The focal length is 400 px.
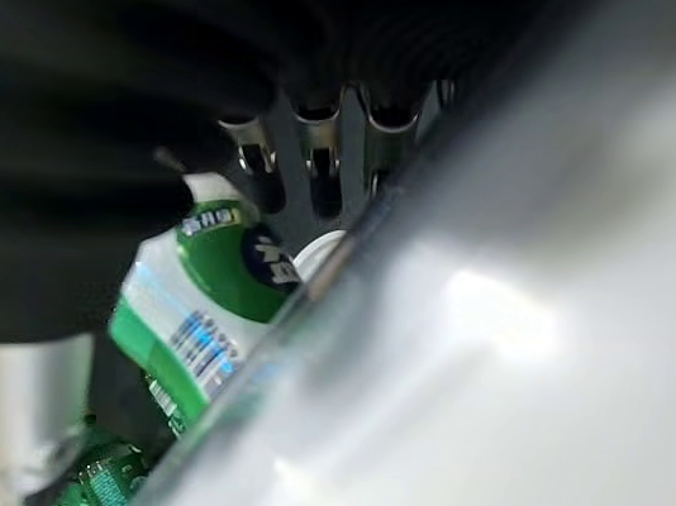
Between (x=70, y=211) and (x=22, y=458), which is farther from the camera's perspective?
(x=22, y=458)

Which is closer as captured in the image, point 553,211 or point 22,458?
point 553,211

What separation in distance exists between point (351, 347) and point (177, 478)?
5.0 cm

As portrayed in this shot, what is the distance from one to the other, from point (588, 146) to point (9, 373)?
4.08 inches

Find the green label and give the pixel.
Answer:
[214, 289]

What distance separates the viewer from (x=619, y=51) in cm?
6.4

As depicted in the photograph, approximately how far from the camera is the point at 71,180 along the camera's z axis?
0.209 feet

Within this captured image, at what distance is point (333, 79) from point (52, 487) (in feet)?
0.41

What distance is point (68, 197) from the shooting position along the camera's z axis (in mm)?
66

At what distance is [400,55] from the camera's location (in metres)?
0.08

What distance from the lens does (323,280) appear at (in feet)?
0.28

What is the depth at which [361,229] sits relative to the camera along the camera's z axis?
0.294 ft

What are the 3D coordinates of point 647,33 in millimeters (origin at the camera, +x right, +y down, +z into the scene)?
(47, -33, 62)

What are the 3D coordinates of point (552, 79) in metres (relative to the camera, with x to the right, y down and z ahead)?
(0.035, -0.028, 0.068)

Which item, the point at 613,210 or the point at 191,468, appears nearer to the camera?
the point at 613,210

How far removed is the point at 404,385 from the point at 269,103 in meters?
0.05

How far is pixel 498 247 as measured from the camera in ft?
0.21

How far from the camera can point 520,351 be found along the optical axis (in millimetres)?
59
